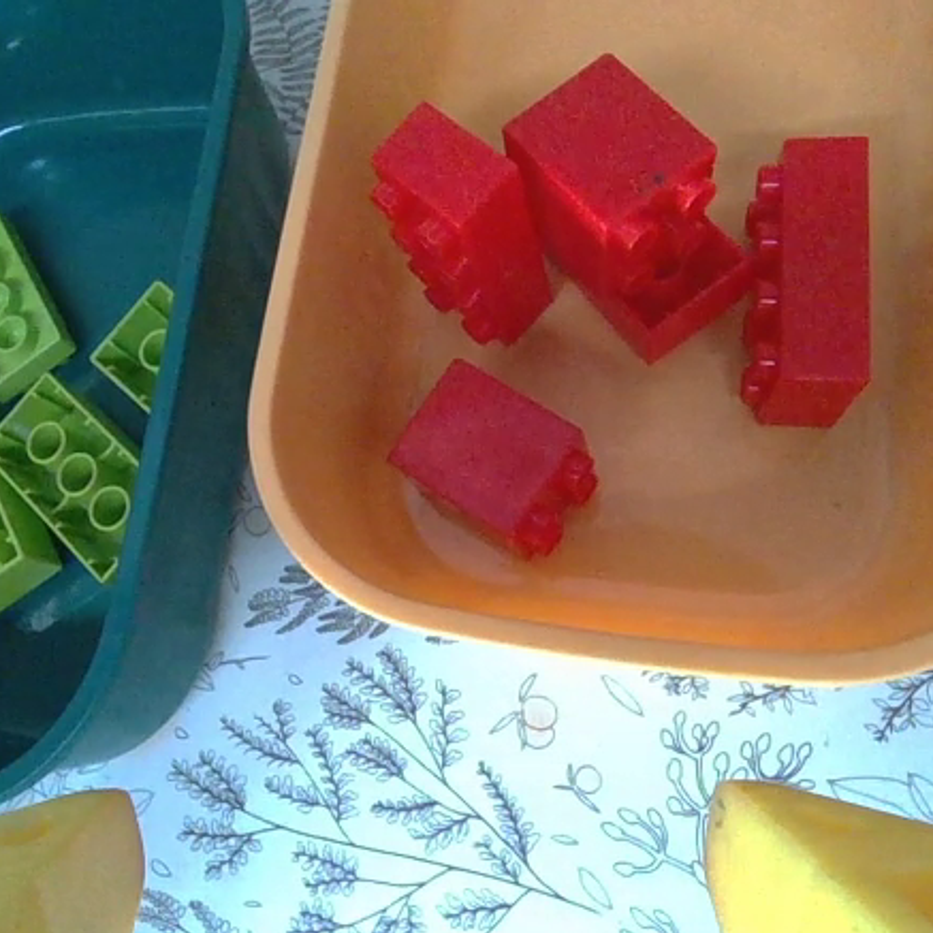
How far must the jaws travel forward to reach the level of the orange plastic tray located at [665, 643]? About 58 millimetres.
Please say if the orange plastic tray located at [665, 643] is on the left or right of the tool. Right.
